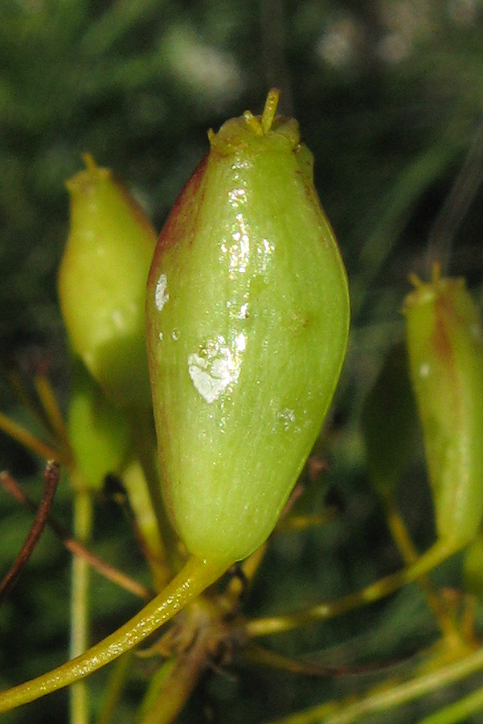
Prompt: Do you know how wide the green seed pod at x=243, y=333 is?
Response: 0.5 centimeters

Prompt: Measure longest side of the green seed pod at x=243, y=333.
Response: 1.2 centimeters

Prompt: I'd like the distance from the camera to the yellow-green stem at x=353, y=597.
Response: 4.6 centimeters

